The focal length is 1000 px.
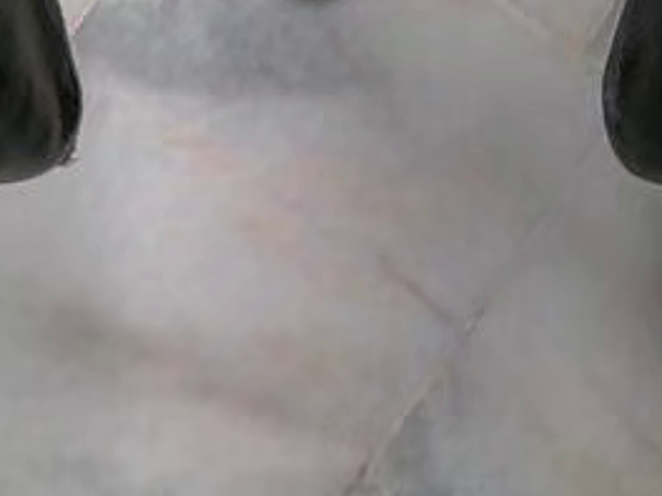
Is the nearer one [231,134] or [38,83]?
[38,83]

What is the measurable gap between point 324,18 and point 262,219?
0.444ft

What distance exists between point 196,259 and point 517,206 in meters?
0.214

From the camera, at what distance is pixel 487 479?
2.261ft

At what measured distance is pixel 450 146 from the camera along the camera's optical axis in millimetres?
659

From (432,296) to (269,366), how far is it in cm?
11.9

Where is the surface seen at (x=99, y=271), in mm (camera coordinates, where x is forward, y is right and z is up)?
(656, -151, -15)

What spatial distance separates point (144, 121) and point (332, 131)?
0.398ft

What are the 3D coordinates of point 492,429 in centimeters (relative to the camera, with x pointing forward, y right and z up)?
(68.5, 10.9, -12.3)

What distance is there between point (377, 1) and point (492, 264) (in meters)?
0.188

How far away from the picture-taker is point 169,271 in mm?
658

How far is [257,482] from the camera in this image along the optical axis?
680 mm

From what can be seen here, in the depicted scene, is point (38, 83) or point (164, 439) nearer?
point (38, 83)

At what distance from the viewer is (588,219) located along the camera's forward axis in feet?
2.201

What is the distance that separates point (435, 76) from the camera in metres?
0.653

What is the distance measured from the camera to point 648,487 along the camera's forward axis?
0.702 m

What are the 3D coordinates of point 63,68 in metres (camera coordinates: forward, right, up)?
(0.099, -0.026, 0.018)

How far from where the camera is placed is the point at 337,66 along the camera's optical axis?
0.648m

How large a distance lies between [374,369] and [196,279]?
13.2cm

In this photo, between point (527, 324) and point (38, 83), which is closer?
point (38, 83)

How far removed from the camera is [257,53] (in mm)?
645
